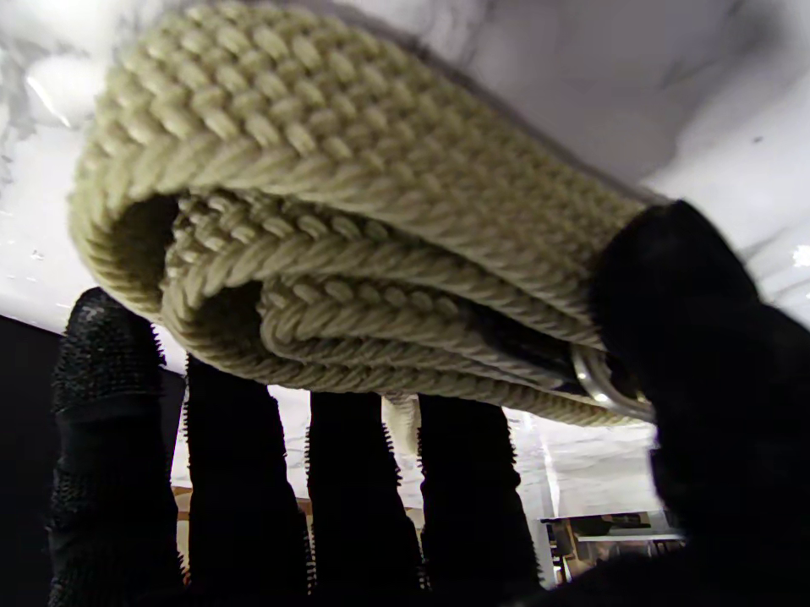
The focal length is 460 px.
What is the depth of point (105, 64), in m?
0.078
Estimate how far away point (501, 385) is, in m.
0.100
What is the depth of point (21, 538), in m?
0.143
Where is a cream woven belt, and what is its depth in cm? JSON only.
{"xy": [328, 218], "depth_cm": 6.6}
